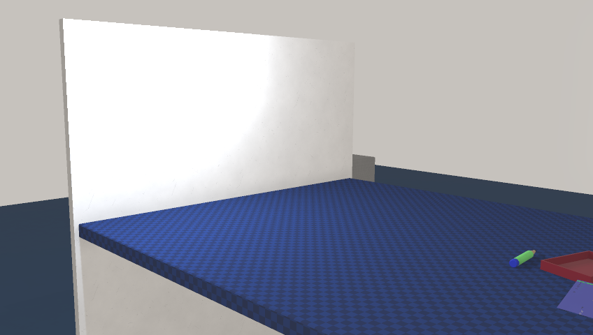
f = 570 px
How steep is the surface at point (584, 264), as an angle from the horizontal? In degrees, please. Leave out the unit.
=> 0
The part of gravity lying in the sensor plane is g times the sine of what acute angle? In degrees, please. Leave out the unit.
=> 81
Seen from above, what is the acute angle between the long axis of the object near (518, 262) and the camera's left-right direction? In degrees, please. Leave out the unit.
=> 48
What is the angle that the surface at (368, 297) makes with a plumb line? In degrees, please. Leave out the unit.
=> 90
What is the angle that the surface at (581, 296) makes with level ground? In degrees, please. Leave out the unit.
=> 21
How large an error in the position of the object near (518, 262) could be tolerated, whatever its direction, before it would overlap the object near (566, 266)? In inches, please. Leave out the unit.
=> 1.2
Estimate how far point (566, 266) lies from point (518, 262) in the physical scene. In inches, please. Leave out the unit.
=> 3.2
